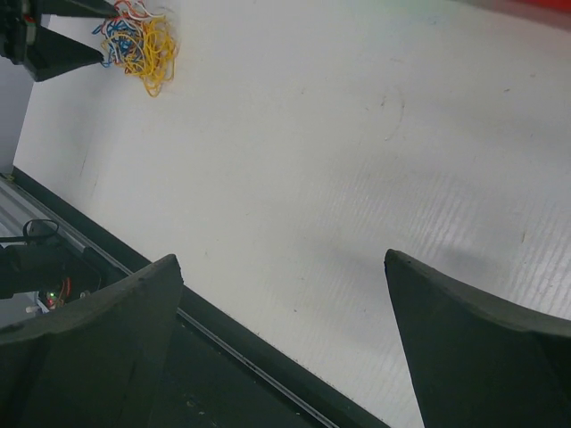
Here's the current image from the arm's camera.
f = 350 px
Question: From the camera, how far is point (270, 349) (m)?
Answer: roughly 0.320 metres

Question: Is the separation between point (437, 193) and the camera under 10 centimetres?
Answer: no

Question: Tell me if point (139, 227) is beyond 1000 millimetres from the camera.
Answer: no

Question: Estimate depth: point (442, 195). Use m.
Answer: roughly 0.254 metres

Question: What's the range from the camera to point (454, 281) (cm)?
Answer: roughly 10.7 centimetres

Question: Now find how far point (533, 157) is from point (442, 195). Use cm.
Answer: roughly 6.0 centimetres

